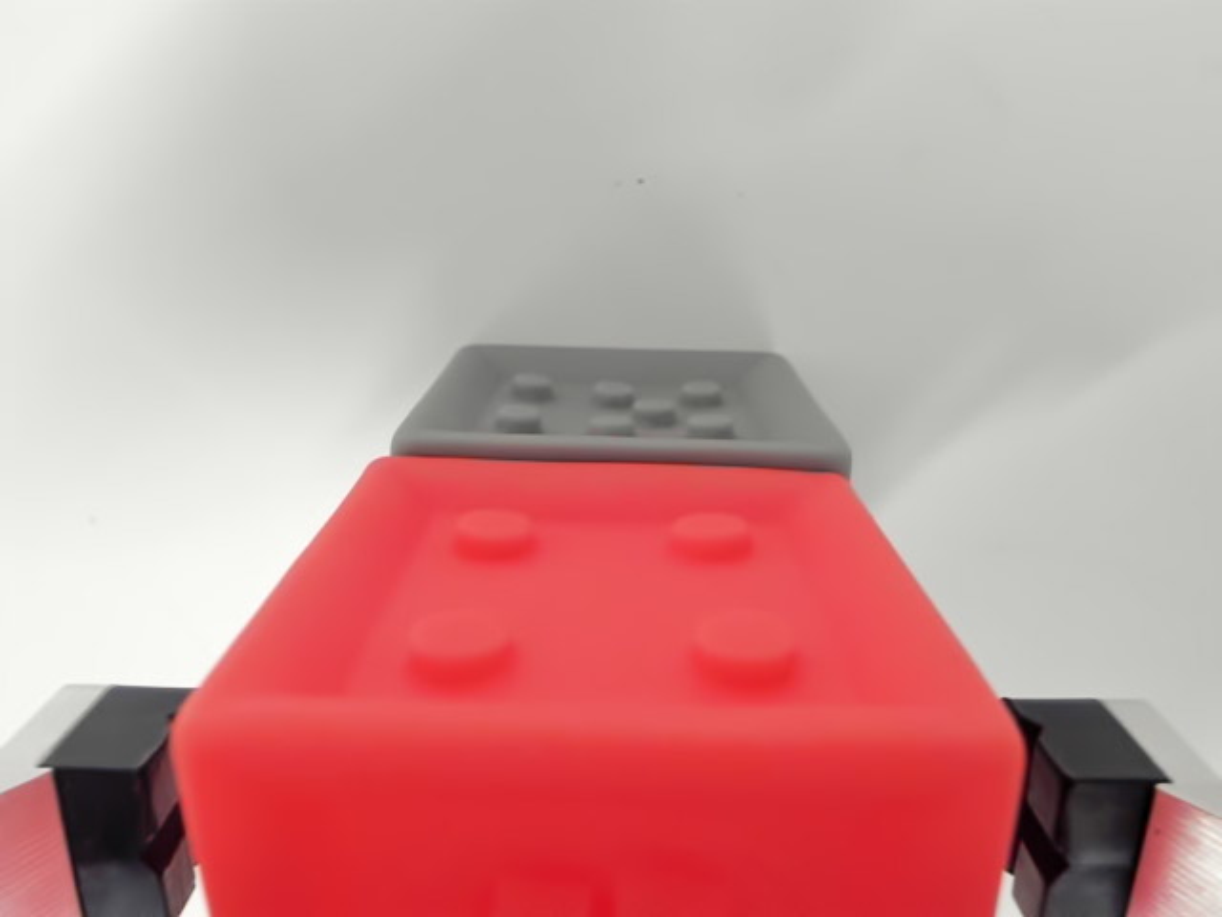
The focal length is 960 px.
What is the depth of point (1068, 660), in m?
0.177
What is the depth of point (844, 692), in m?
0.070
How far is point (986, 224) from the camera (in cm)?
15.3
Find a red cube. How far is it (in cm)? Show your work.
Position in the image: (537, 688)
Edges: (201, 687), (988, 687)
Size in pixels = 988 - 201 = 787 px
True size ≈ 5.5 cm
Distance = focal length · true size / size in pixels = 960 · 5.5 / 787 = 6.7 cm
